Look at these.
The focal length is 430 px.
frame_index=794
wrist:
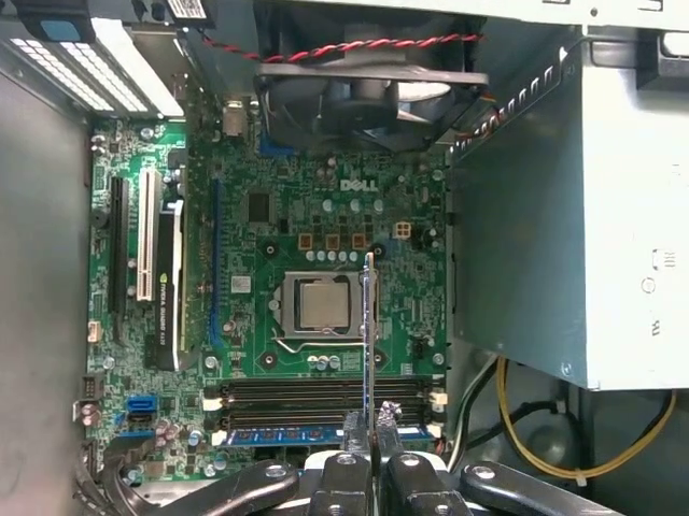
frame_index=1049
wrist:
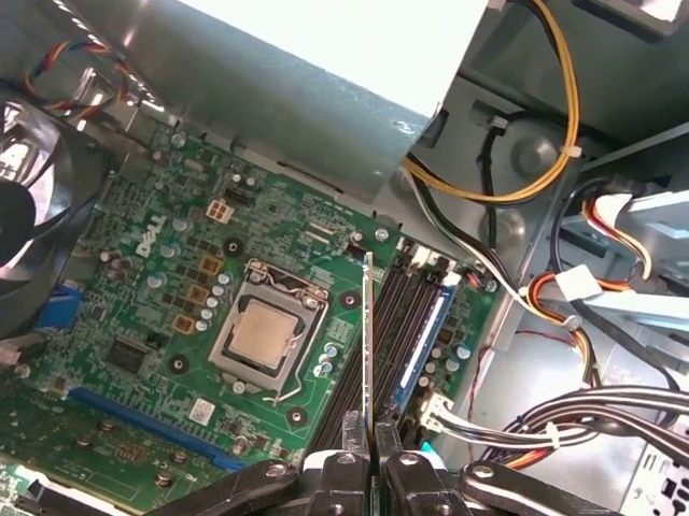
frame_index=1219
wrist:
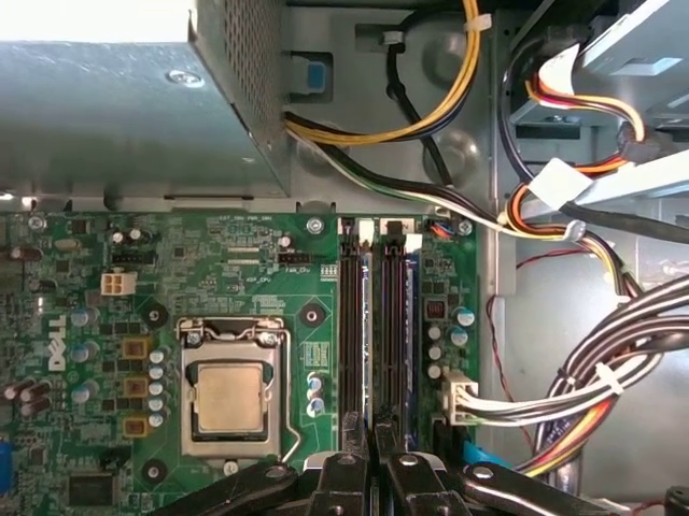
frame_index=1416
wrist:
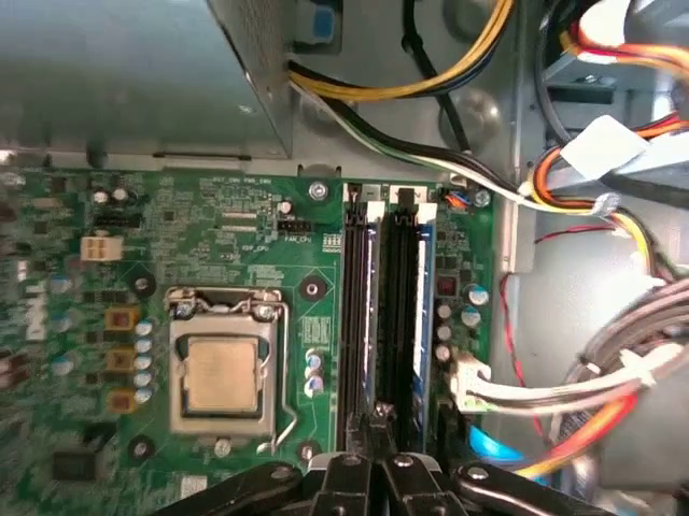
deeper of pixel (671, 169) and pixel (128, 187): Pixel (128, 187).
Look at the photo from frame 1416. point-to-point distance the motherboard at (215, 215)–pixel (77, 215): 0.060 metres.
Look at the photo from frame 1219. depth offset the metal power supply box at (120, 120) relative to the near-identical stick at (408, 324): -0.089 metres.
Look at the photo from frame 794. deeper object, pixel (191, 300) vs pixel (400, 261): Pixel (400, 261).
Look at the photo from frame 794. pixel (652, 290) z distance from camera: 0.169 metres.
